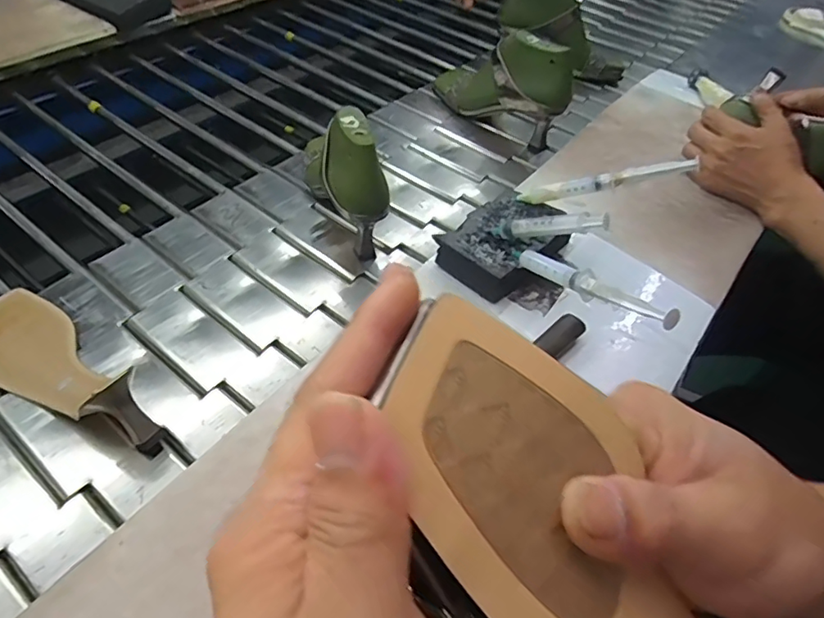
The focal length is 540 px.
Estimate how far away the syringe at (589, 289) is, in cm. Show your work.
Edges: (514, 253), (678, 321)
Actual size parallel to the image plane ≈ 14.3 cm
Size in the image = sqrt((678 - 514)^2 + (321 - 253)^2) = 178 px
Depth = focal length * actual size / size in the image = 540 * 14.3 / 178 = 43.4 cm
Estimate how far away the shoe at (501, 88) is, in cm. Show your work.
Edges: (433, 85), (546, 143)
Actual size parallel to the image plane ≈ 18.9 cm
Size in the image = sqrt((546 - 433)^2 + (143 - 85)^2) = 127 px
Depth = focal length * actual size / size in the image = 540 * 18.9 / 127 = 80.4 cm
